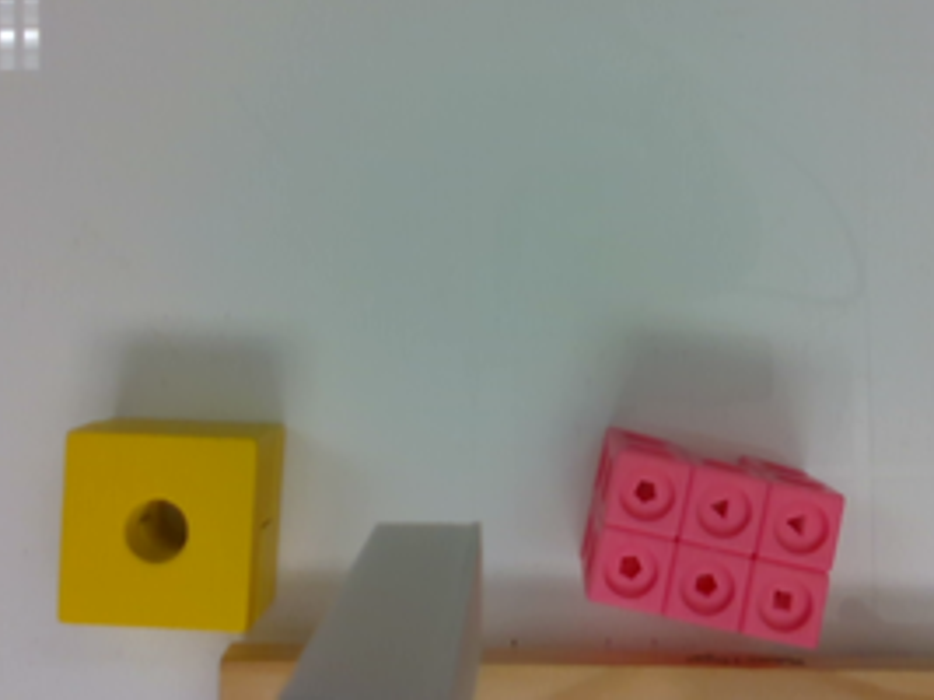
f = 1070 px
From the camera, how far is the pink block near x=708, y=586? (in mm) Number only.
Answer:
274
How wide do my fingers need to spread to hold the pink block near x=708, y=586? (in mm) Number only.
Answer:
17
